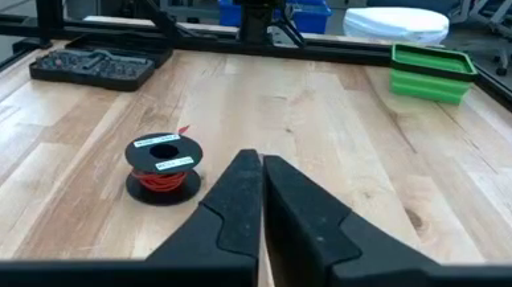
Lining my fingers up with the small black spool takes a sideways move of 7 cm left.
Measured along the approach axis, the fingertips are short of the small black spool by 25 cm.
